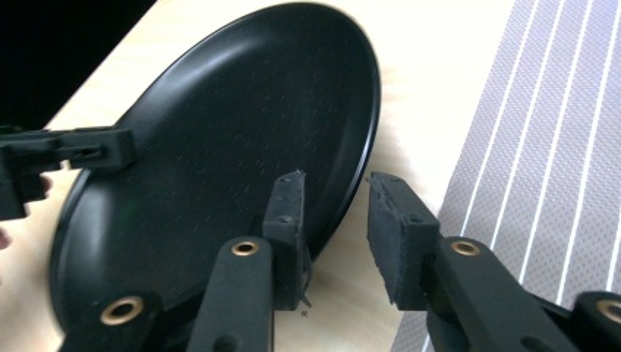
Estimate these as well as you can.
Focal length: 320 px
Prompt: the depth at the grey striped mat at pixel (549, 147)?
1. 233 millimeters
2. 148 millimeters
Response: 2

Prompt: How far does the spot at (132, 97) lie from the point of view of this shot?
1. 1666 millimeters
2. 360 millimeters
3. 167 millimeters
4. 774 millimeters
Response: 2

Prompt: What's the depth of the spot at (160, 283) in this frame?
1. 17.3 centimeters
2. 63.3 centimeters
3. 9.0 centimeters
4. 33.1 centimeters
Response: 1

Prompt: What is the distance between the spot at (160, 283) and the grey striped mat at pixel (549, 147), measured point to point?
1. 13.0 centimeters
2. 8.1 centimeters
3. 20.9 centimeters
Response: 3

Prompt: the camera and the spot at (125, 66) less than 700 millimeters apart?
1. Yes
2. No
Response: 1

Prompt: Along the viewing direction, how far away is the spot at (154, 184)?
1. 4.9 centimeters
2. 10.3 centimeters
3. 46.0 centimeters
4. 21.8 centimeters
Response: 4

